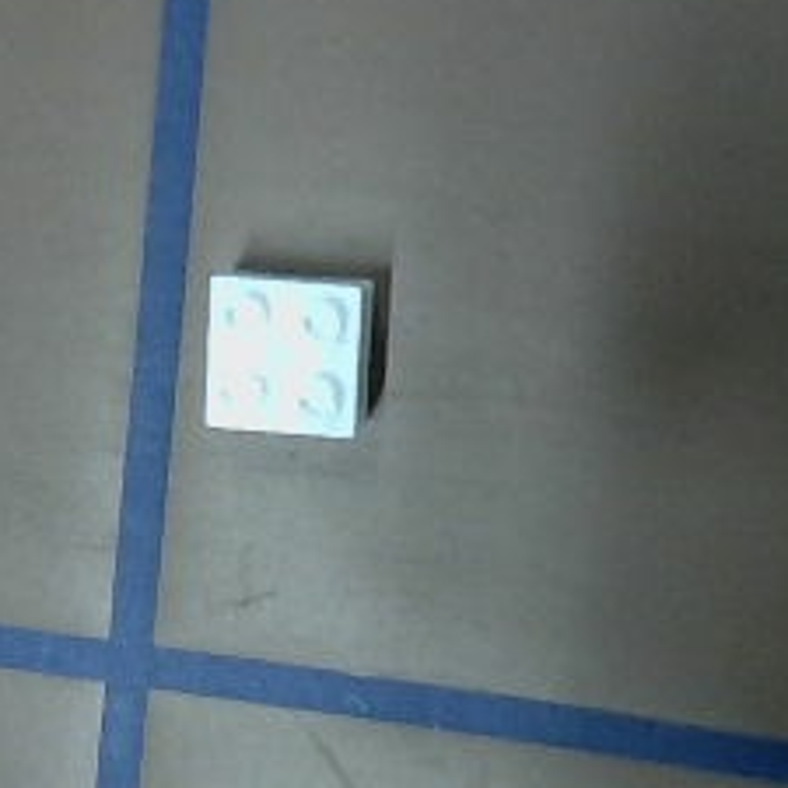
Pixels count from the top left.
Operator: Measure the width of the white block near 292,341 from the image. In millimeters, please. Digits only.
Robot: 34
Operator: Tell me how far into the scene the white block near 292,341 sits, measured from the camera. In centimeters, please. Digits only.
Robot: 33.9
